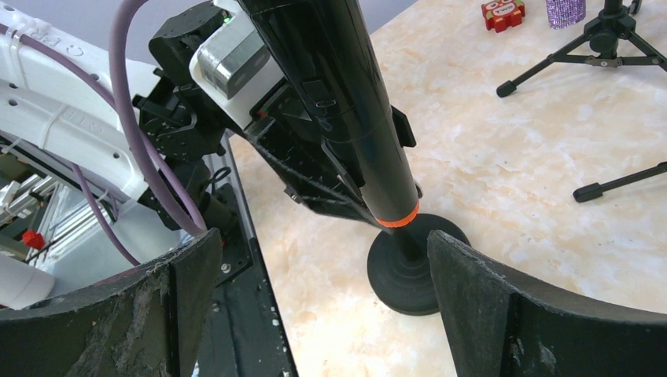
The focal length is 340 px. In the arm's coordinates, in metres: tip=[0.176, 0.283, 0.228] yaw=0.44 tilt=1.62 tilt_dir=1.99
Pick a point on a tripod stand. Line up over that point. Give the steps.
Tripod stand: at (607, 29)
Going straight down, the gripper lands at: (437, 369)
Gap right in the image ≈ 0.250 m
Gap up in the image ≈ 0.267 m
Image right, in the arm's axes = (cos(yaw), sin(yaw)) = (cos(0.44), sin(0.44)) = (0.905, 0.426)
Image up, in the arm's axes = (-sin(yaw), cos(yaw)) = (-0.426, 0.905)
Move = gap right × image right + gap up × image up = 0.250 × (0.905, 0.426) + 0.267 × (-0.426, 0.905) = (0.113, 0.348) m
Goal = tip + move = (0.176, 0.283) + (0.113, 0.348) = (0.289, 0.631) m
Length of the move = √(0.113² + 0.348²) = 0.366 m
Lined up before moving (within 0.02 m)? 0.366 ≥ 0.02, so no
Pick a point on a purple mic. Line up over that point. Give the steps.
Purple mic: at (563, 17)
Going straight down, the gripper lands at: (437, 369)
Gap right in the image ≈ 0.235 m
Gap up in the image ≈ 0.326 m
Image right, in the arm's axes = (cos(yaw), sin(yaw)) = (cos(0.44), sin(0.44)) = (0.905, 0.426)
Image up, in the arm's axes = (-sin(yaw), cos(yaw)) = (-0.426, 0.905)
Move = gap right × image right + gap up × image up = 0.235 × (0.905, 0.426) + 0.326 × (-0.426, 0.905) = (0.074, 0.395) m
Goal = tip + move = (0.176, 0.283) + (0.074, 0.395) = (0.250, 0.678) m
Length of the move = √(0.074² + 0.395²) = 0.402 m
Lined up before moving (within 0.02 m)? 0.402 ≥ 0.02, so no
